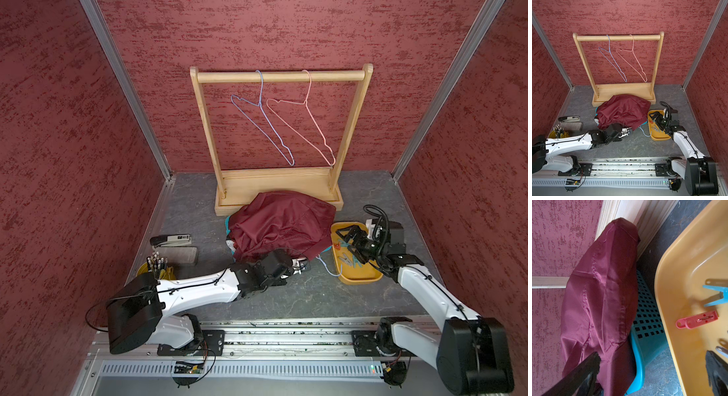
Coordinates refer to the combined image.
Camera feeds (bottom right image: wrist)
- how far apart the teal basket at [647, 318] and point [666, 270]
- About 8.8 cm
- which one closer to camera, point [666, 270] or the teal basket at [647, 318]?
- Point [666, 270]
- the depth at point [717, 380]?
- About 6.9 cm
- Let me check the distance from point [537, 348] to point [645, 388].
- About 68.5 cm
